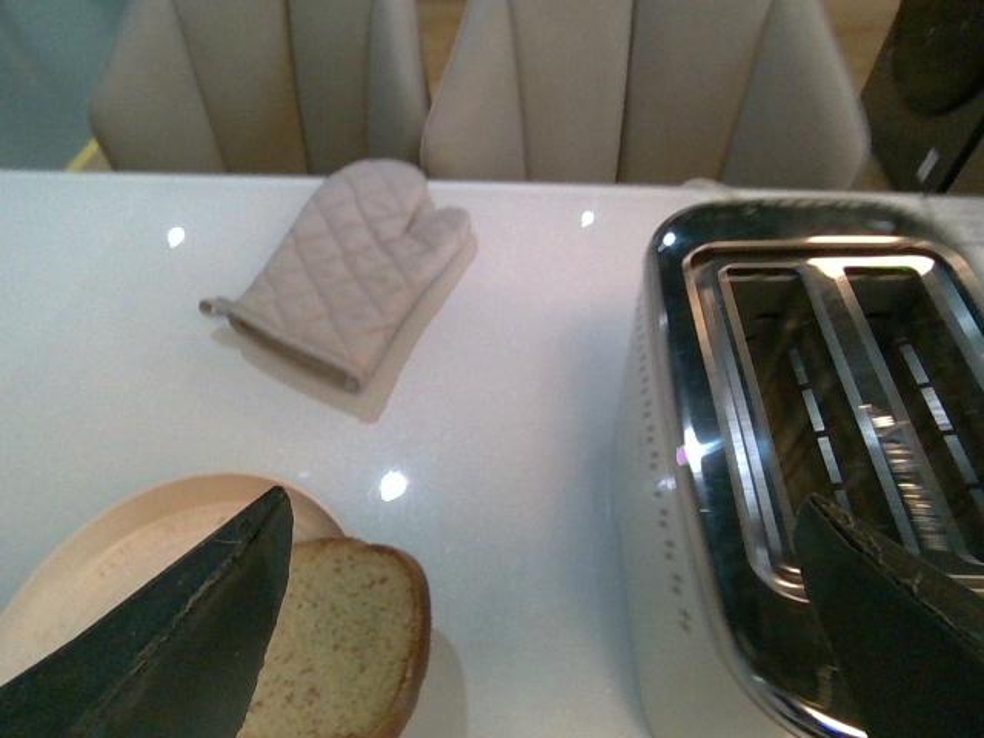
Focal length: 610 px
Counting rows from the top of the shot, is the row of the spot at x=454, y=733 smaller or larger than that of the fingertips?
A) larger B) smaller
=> A) larger
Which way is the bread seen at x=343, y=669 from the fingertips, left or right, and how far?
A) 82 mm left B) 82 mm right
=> A) 82 mm left
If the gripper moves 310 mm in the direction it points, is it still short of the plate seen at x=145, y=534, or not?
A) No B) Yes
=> A) No
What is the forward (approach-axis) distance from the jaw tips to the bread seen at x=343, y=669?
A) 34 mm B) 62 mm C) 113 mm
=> C) 113 mm
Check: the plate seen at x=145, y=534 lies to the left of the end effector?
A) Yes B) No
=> A) Yes
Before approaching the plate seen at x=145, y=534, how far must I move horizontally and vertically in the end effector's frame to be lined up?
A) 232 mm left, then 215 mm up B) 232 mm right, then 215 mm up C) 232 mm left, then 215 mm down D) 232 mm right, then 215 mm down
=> C) 232 mm left, then 215 mm down
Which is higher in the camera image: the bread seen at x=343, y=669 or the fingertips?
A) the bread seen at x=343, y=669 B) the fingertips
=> B) the fingertips
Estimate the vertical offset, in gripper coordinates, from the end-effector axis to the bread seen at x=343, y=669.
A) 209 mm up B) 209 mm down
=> B) 209 mm down
